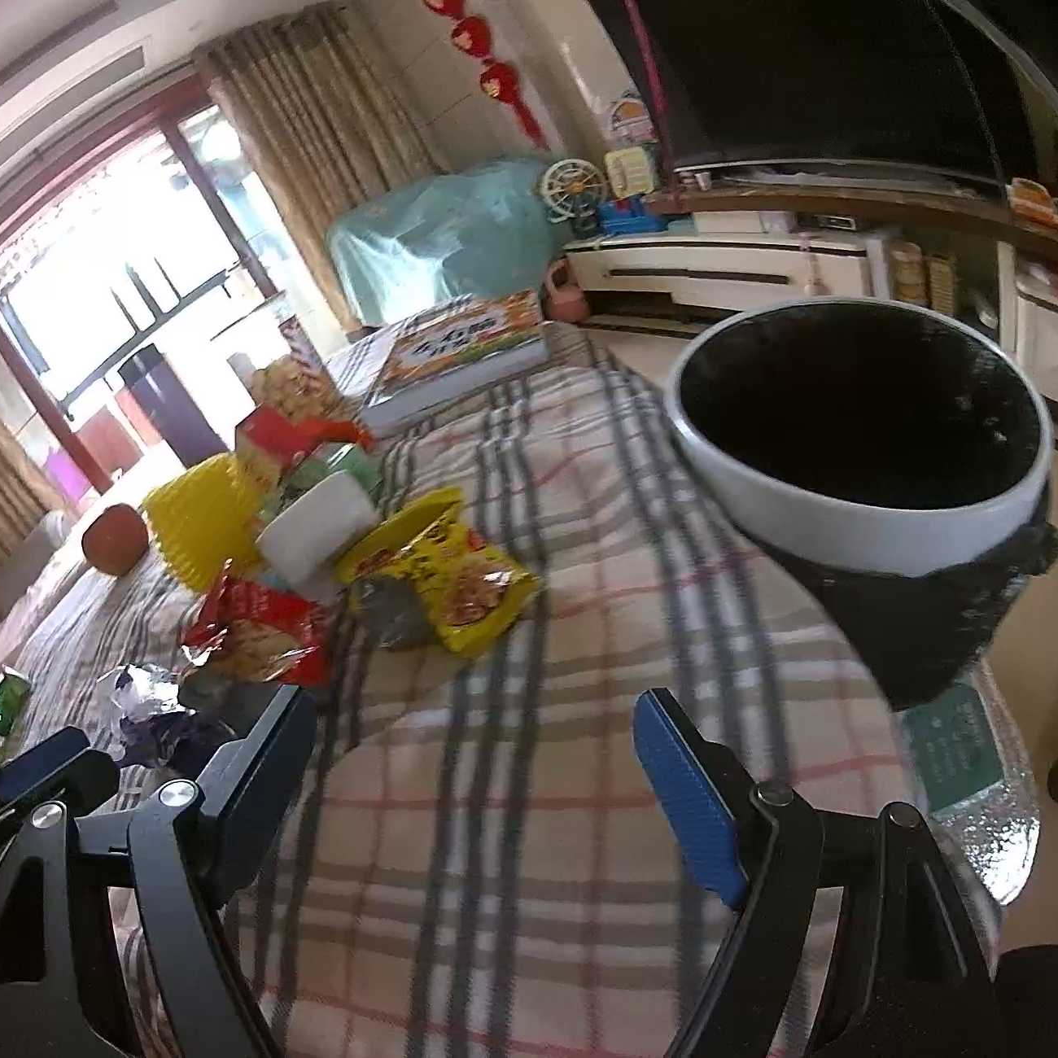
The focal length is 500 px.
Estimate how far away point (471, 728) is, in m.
0.166
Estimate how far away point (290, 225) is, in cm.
196.0
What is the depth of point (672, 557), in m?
0.173
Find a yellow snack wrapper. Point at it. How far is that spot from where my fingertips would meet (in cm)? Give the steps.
Where the fingertips would meet: pixel (474, 697), depth ≈ 12.9 cm
Yellow snack wrapper: pixel (470, 589), depth ≈ 18.8 cm
Ahead = object depth - fingertip depth = 18.8 - 12.9 = 5.9 cm
Right of the fingertips ≈ -0.1 cm
Down from the fingertips ≈ -2.5 cm
Straight-line distance = sqrt(ahead^2 + right^2 + down^2) = sqrt(5.9^2 + (-0.1)^2 + (-2.5)^2) = 6.4 cm
